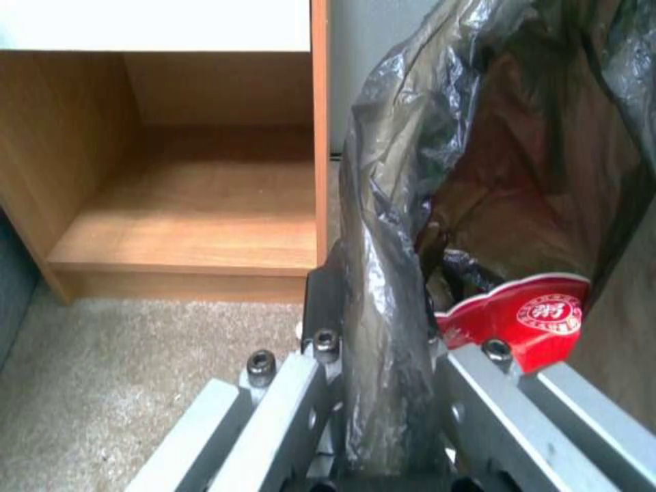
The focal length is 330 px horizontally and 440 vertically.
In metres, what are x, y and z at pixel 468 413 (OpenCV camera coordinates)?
(0.035, 0.031, 0.085)

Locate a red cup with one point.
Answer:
(530, 316)

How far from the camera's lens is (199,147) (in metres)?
0.624

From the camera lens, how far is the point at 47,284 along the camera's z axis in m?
0.509

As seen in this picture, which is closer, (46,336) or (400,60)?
(400,60)

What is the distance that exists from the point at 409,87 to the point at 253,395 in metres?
0.087

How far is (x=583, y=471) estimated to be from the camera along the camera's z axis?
0.063 metres

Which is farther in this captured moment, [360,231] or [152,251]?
[152,251]

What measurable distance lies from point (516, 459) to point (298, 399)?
0.161ft

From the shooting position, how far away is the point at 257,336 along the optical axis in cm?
46.5

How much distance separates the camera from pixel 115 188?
0.548 meters

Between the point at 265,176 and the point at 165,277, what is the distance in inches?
7.77

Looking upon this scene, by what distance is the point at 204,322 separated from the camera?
0.479 metres

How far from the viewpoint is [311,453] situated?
0.092m

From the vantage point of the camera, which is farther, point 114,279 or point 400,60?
point 114,279

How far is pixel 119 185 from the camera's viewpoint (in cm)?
55.3

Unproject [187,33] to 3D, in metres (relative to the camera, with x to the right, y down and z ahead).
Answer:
(-0.110, -0.126, 0.263)

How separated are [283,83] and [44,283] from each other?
457mm
